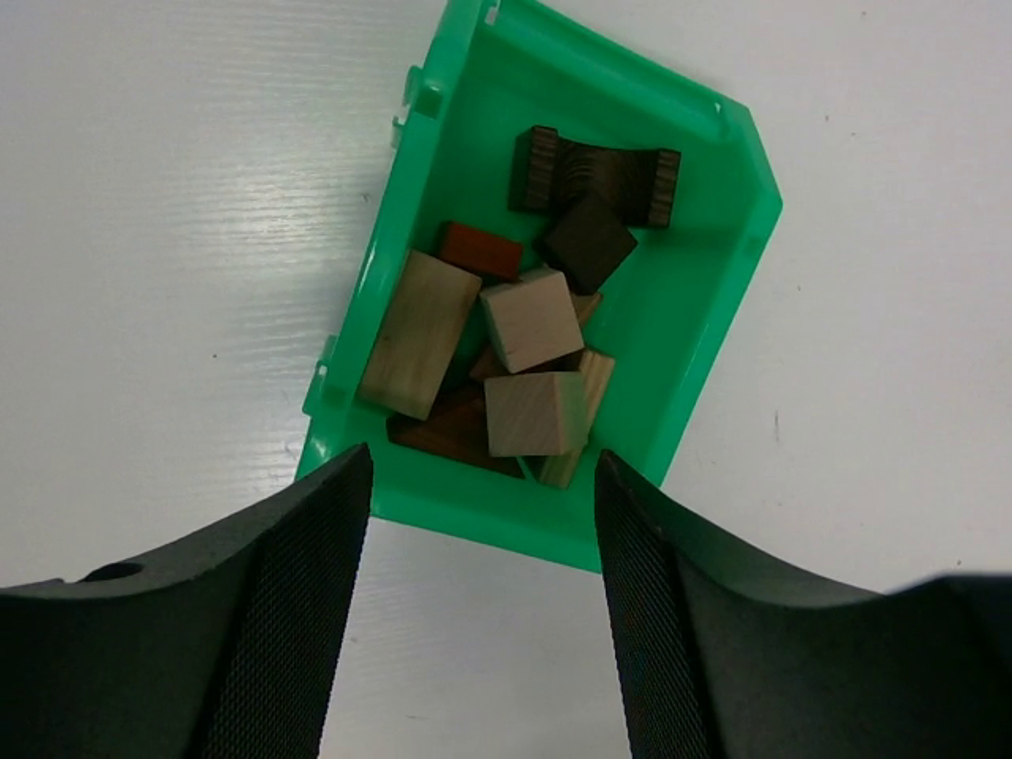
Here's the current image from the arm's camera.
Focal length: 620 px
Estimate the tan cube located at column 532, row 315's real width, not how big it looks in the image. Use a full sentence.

A grasp on the tan cube located at column 532, row 315 requires a jaw opening of about 3.2cm.

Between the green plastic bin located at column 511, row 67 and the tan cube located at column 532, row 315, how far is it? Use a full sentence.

The tan cube located at column 532, row 315 and the green plastic bin located at column 511, row 67 sit about 9.0cm from each other.

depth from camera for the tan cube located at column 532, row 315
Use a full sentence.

In this image, the depth of the tan cube located at column 532, row 315 is roughly 22.3cm.

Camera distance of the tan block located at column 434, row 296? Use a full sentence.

The distance between the lens and the tan block located at column 434, row 296 is 22.8cm.

